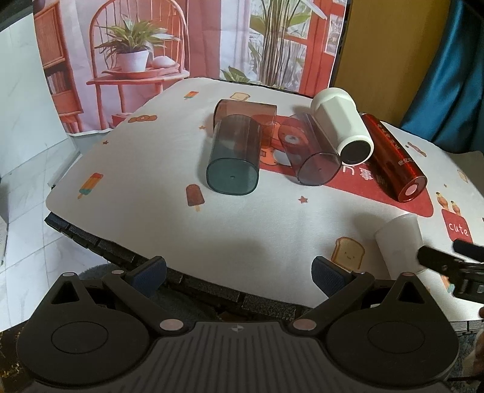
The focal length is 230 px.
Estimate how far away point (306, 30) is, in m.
0.539
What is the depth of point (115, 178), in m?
0.297
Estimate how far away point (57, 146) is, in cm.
113.7
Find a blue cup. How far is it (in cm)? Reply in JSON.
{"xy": [234, 157], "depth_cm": 24.9}
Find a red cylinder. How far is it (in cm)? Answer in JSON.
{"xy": [394, 157], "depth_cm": 30.5}
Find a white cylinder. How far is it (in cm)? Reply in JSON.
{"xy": [342, 124], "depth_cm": 31.8}
